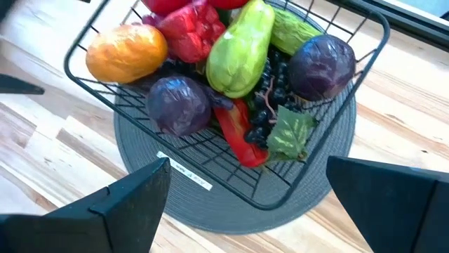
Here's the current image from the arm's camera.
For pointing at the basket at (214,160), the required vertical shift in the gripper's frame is down.
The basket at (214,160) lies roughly 9.3 in from the fingertips.
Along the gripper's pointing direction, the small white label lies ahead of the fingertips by 8.2 in.
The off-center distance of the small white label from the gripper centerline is 3.3 in to the left.
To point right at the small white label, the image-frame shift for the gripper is down.
